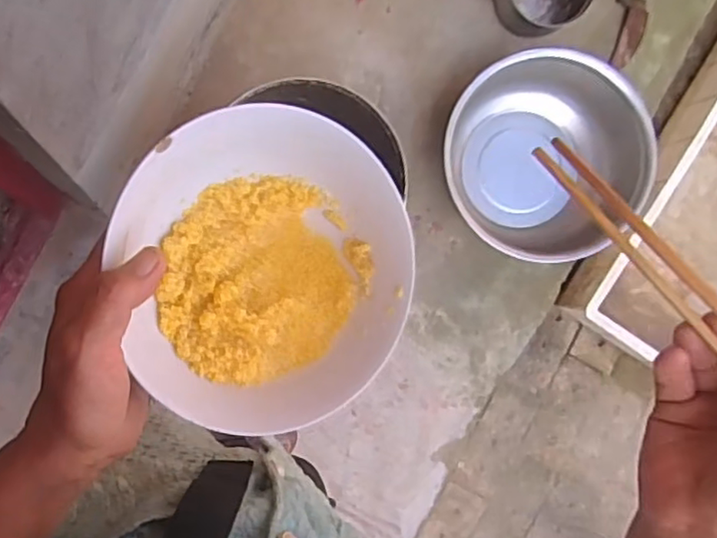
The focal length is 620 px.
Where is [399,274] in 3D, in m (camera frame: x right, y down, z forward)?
(0.018, 0.004, 0.326)

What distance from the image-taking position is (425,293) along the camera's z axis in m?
1.26

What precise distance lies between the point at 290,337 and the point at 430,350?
94.5 centimetres

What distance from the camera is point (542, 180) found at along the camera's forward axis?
130.3 centimetres

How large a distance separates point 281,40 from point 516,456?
96.8 centimetres

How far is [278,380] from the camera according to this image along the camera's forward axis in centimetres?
32.8

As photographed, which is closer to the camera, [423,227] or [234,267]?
[234,267]

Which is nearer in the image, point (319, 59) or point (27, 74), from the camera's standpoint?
point (27, 74)

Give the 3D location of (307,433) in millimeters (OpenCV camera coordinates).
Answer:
(-102, 319, 1174)

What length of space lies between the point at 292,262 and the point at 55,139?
0.41 m

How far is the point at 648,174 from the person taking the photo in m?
1.25

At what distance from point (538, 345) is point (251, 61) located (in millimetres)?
799

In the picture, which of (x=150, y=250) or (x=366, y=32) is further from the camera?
(x=366, y=32)

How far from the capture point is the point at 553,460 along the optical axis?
1375mm

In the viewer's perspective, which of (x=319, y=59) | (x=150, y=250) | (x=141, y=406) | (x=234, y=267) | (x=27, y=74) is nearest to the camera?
(x=150, y=250)

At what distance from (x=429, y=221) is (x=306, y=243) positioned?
36.02 inches

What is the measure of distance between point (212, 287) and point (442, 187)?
3.150 feet

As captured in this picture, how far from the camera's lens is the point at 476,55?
4.267ft

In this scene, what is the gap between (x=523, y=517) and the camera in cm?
136.9

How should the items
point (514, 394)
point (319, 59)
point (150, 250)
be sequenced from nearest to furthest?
1. point (150, 250)
2. point (319, 59)
3. point (514, 394)

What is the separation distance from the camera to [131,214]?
10.67 inches

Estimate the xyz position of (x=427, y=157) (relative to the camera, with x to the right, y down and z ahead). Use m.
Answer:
(0.116, -0.205, 1.239)

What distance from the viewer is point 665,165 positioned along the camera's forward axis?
4.437 ft
